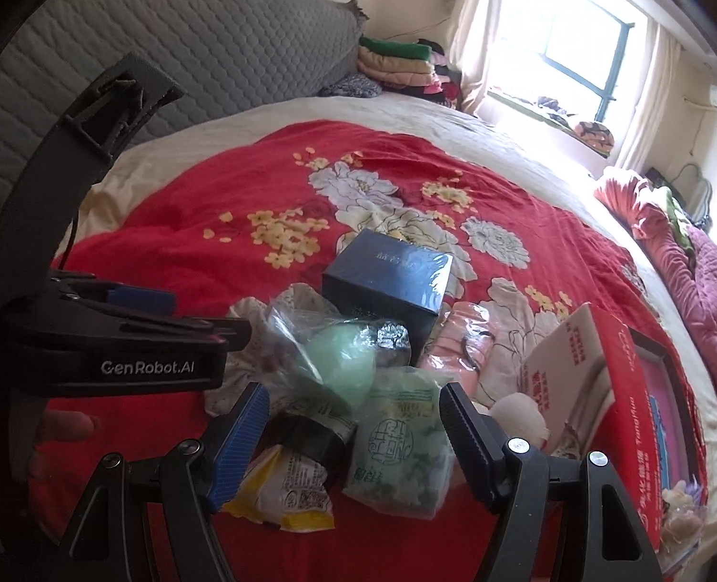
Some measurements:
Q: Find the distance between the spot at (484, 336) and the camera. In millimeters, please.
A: 211 mm
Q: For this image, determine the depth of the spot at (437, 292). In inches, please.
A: 7.0 in
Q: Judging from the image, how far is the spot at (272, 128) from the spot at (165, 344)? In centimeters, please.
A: 63.1 cm
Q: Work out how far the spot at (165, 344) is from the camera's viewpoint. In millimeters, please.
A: 75 mm
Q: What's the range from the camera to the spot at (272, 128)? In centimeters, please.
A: 56.3 cm
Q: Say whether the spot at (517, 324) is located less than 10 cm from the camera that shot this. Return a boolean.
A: False
